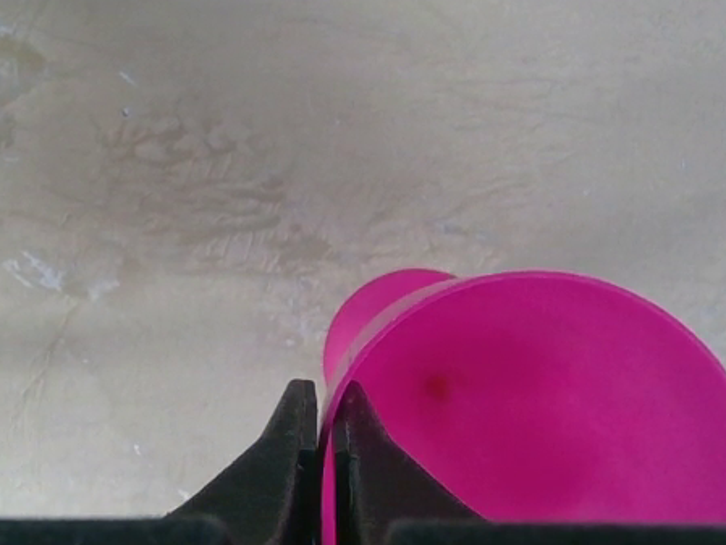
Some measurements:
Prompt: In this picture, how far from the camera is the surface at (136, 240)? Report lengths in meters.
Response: About 0.275 meters.

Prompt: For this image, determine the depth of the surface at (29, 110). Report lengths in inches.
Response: About 10.5 inches.

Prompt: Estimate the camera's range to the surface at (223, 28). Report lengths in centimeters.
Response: About 27.0 centimeters.

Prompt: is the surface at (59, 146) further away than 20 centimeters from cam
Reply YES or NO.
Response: YES.

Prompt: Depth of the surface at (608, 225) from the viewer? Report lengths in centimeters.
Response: About 28.7 centimeters.

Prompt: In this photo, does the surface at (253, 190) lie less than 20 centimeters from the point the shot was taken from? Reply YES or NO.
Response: NO.

